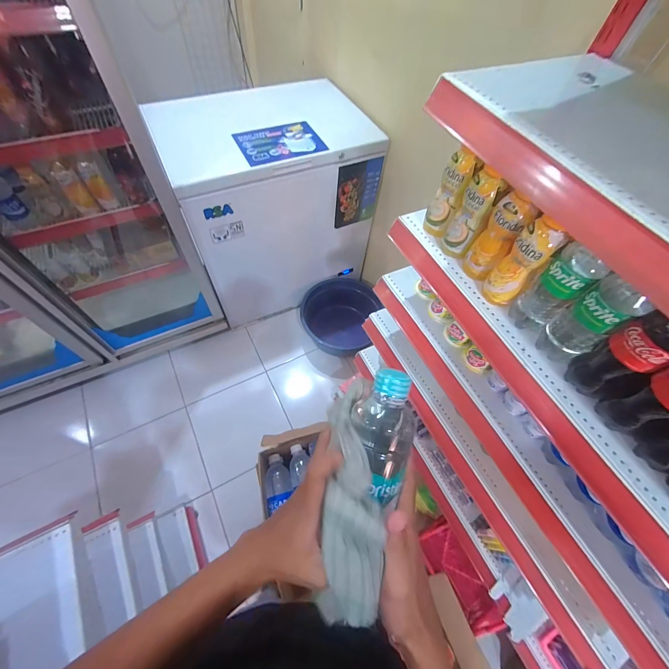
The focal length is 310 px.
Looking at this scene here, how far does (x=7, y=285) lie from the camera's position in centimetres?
103.6

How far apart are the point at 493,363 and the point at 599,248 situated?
0.794ft

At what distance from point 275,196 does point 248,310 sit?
638mm

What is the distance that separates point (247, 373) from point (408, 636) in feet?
4.766

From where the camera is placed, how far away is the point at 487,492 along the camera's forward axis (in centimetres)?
73.5

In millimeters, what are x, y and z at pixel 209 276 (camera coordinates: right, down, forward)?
(-528, -246, 1309)

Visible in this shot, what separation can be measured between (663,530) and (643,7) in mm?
766

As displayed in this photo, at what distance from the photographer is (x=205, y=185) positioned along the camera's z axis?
0.996m

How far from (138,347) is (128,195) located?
0.713 metres

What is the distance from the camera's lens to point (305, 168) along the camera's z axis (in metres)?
1.108

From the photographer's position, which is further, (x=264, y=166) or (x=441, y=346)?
(x=264, y=166)

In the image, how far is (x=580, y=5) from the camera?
612 millimetres

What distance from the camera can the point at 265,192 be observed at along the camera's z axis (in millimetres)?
1119

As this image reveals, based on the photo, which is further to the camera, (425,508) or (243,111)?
(243,111)

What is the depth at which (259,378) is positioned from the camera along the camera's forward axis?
1.580m

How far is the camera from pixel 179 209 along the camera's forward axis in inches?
40.38

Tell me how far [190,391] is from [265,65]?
2.167 meters

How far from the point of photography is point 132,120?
77.1 cm

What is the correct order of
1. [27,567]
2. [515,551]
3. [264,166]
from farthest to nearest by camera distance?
[264,166] → [515,551] → [27,567]

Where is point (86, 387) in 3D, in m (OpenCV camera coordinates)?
(-1.152, 0.245, 1.443)

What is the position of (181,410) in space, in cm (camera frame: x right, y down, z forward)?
(-73.3, 36.5, 148.1)

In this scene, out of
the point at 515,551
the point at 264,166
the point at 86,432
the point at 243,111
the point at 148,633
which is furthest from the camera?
the point at 86,432

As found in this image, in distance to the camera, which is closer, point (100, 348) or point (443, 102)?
point (443, 102)
